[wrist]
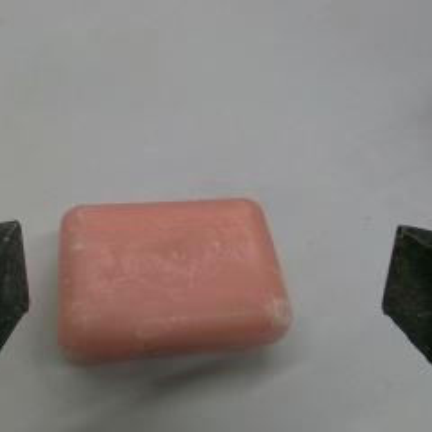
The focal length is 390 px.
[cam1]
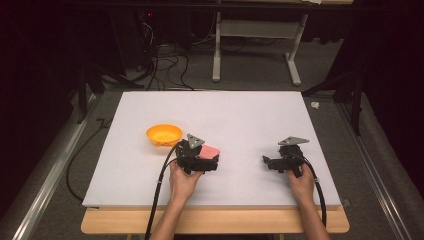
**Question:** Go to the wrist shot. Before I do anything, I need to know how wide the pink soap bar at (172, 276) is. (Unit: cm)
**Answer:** I'd say 7.3 cm.

